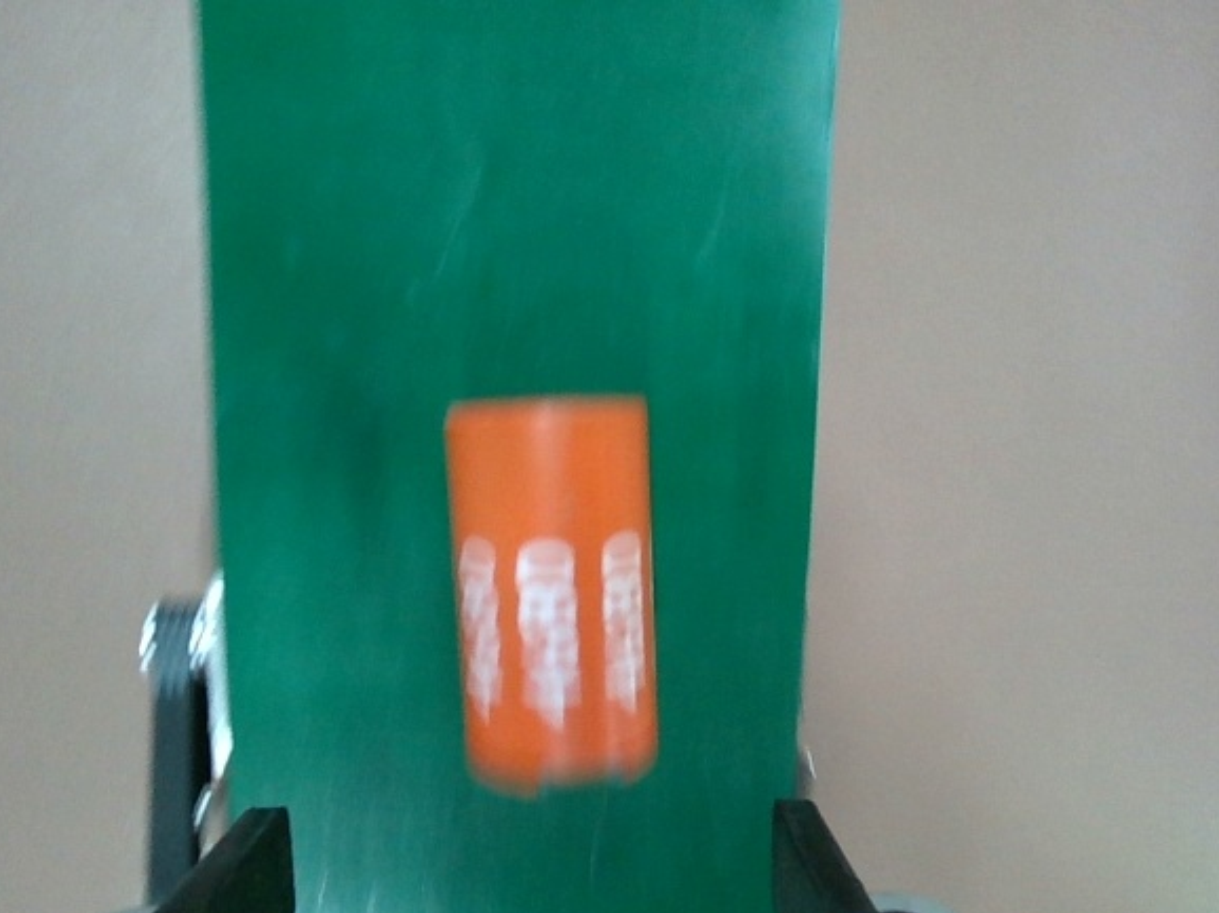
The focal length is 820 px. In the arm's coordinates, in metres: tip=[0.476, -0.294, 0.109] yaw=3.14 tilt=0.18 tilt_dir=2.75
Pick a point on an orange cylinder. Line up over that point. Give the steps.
Orange cylinder: at (551, 620)
Going straight down, the gripper lands at: (527, 774)
Offset right in the image ≈ 0.006 m
Offset up in the image ≈ 0.037 m
Image right, in the arm's axes = (cos(yaw), sin(yaw)) = (cos(3.14), sin(3.14)) = (-1.000, 0.002)
Image up, in the arm's axes = (-sin(yaw), cos(yaw)) = (-0.002, -1.000)
Move = offset right × image right + offset up × image up = 0.006 × (-1.000, 0.002) + 0.037 × (-0.002, -1.000) = (-0.006, -0.037) m
Target = tip + move = (0.476, -0.294) + (-0.006, -0.037) = (0.470, -0.331) m
Length of the move = √((-0.006)² + (-0.037)²) = 0.037 m
Lined up before the move (within 0.02 m)? 0.037 ≥ 0.02, so no
